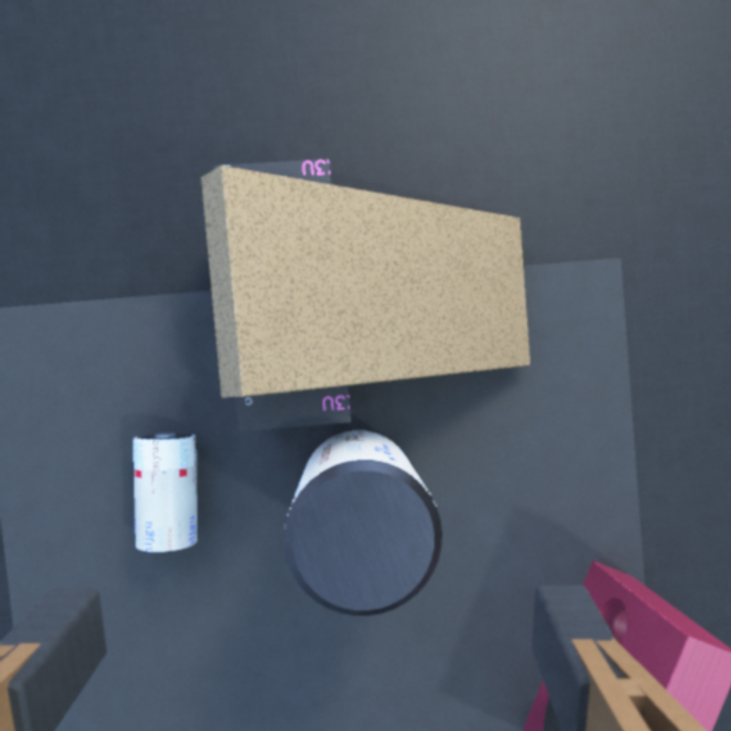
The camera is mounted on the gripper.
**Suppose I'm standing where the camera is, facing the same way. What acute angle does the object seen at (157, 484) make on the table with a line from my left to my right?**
90°

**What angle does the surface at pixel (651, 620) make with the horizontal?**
90°

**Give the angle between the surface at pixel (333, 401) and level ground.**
0°

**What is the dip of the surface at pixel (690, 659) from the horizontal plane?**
0°

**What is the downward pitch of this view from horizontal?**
88°

